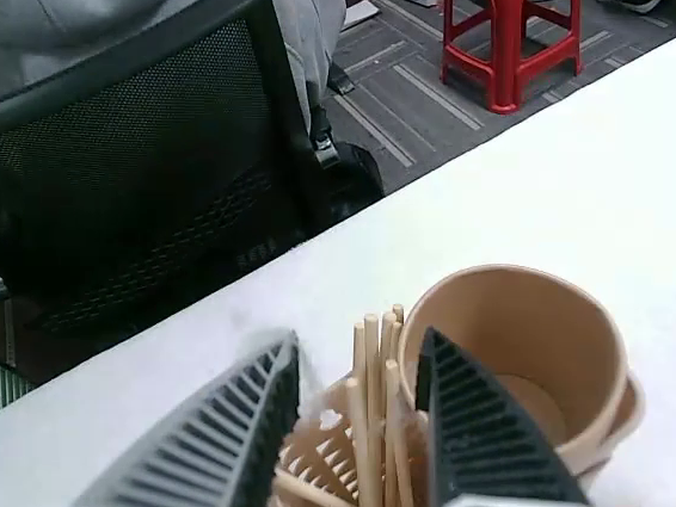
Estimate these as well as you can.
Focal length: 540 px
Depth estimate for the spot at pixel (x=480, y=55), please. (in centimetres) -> The spot at pixel (x=480, y=55) sits 192.8 centimetres from the camera.
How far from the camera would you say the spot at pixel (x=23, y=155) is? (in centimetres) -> The spot at pixel (x=23, y=155) appears at a camera distance of 50.4 centimetres.
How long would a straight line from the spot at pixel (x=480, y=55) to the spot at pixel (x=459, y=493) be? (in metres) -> A straight line from the spot at pixel (x=480, y=55) to the spot at pixel (x=459, y=493) would be 2.047 metres long.
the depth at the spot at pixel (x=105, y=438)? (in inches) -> The spot at pixel (x=105, y=438) sits 16.7 inches from the camera.
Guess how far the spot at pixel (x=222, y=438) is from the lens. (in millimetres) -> The spot at pixel (x=222, y=438) is at a depth of 95 millimetres.
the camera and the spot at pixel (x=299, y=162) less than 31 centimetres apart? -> no
